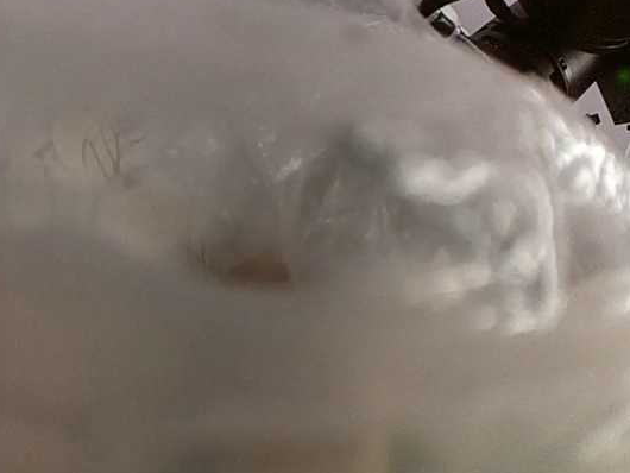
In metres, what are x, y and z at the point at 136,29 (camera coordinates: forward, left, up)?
(0.164, 0.086, 0.102)

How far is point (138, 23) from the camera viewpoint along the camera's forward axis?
0.166 meters

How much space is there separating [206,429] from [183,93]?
0.142m

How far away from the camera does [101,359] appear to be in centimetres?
11.9

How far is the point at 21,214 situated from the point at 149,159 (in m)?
0.058

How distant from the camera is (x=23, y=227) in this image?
4.38 inches

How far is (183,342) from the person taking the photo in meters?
0.132

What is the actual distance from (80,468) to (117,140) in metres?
0.124

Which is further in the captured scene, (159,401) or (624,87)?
(624,87)

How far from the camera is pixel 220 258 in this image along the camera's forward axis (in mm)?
149

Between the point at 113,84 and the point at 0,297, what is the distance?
100 mm

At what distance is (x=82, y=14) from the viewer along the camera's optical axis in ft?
0.475

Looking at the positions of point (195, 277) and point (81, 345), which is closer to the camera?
point (81, 345)

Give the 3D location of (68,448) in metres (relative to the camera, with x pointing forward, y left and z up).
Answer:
(0.101, 0.080, -0.069)

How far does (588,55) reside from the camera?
13.5 cm

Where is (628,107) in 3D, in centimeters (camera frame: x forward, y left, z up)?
(15.4, -16.0, 6.6)

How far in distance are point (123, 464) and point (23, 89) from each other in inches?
5.69

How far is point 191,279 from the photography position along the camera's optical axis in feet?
0.470

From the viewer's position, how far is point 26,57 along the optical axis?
12.3 cm

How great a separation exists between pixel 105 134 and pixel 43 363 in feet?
0.296
